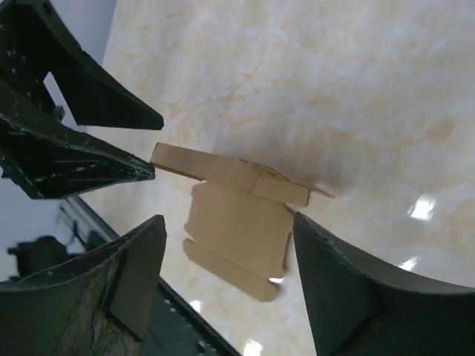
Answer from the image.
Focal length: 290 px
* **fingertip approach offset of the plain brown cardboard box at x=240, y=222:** 10.0cm
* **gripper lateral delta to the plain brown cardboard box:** right 0.7cm
